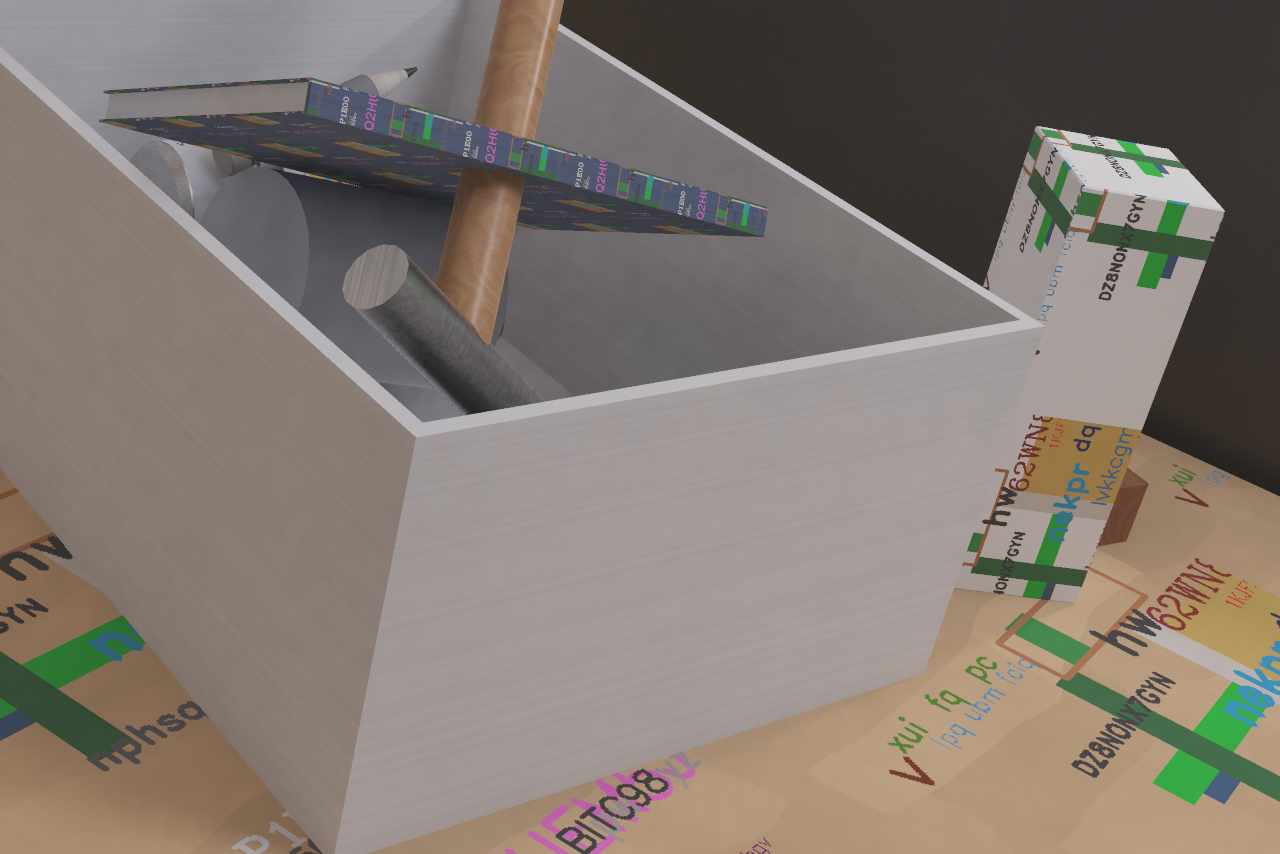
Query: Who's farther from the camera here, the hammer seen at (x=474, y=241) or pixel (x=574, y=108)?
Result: pixel (x=574, y=108)
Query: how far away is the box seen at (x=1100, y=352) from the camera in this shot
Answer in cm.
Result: ~91.4 cm
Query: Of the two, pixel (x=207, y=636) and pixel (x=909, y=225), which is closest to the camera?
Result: pixel (x=207, y=636)
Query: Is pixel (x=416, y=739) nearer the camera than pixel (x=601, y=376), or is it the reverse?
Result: pixel (x=416, y=739)
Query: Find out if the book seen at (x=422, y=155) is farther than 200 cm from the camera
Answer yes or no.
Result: no
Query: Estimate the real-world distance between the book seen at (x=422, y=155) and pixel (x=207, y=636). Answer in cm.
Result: ~19.6 cm
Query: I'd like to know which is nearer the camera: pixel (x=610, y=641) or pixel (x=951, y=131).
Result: pixel (x=610, y=641)
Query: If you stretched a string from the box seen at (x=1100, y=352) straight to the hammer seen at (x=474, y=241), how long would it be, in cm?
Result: ~30.1 cm
